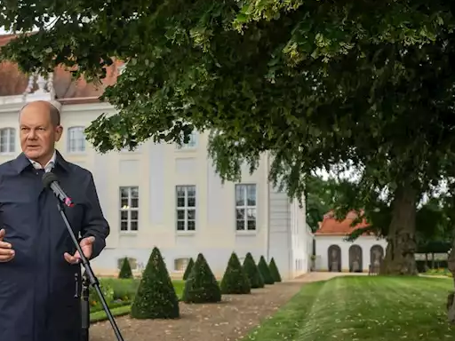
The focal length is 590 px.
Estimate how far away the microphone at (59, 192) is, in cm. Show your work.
Opposite edges: (46, 172), (70, 207)
Actual size across the view: about 20.4 cm
Size in pixels = sqrt((70 - 46)^2 + (207 - 172)^2) = 42 px
Distance from the camera = focal length * actual size / size in pixels = 590 * 20.4 / 42 = 286.6 cm
